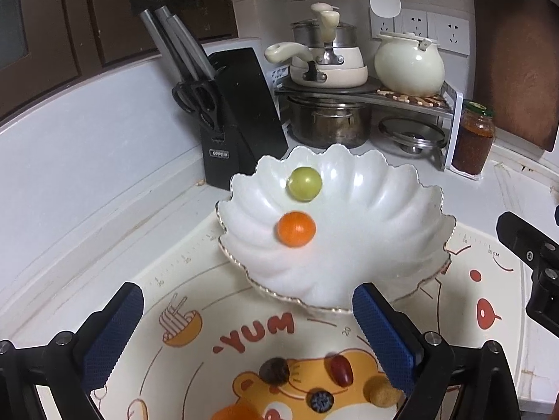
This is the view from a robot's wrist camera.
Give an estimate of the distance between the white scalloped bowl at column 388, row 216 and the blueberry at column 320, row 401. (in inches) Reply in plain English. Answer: Somewhere around 10 inches.
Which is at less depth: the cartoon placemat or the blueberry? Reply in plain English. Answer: The blueberry is nearer the lens.
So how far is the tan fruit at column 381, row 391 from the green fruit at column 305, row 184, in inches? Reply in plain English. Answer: They're about 11 inches apart.
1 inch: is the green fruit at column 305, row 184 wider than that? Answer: Yep.
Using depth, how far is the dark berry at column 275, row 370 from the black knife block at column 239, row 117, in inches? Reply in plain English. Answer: approx 13 inches
